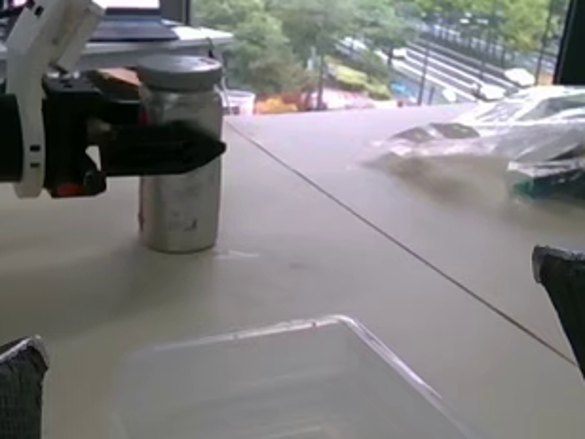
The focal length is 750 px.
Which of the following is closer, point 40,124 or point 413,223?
point 40,124

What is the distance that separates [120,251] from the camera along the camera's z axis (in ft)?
1.447

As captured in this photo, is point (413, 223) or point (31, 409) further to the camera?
point (413, 223)

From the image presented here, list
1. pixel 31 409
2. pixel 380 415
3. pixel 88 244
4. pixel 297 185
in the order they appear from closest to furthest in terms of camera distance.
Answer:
pixel 31 409, pixel 380 415, pixel 88 244, pixel 297 185

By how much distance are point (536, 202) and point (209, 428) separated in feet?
1.296

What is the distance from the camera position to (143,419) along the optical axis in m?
0.283

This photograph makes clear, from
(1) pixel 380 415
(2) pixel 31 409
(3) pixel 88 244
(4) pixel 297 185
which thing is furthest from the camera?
(4) pixel 297 185

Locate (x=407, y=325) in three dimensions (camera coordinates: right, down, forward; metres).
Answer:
(0.061, 0.057, 0.405)

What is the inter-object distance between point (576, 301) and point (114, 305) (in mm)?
308

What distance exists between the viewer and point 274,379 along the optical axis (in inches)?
12.83

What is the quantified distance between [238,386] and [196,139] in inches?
6.33

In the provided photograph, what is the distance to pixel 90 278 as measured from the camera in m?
0.397

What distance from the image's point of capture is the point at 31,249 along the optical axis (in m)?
0.418

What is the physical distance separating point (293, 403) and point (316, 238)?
0.210 meters

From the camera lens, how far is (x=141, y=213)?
1.537 ft

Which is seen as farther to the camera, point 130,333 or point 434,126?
point 434,126

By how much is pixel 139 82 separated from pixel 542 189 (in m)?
0.326

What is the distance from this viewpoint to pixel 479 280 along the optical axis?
473mm

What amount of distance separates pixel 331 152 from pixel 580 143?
0.214 metres

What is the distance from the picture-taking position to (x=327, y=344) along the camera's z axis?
0.352 meters

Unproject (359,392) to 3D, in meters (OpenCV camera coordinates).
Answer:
(0.029, 0.076, 0.329)

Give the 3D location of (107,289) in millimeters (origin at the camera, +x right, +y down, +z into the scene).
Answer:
(-98, 37, 388)

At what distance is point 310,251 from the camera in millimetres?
491
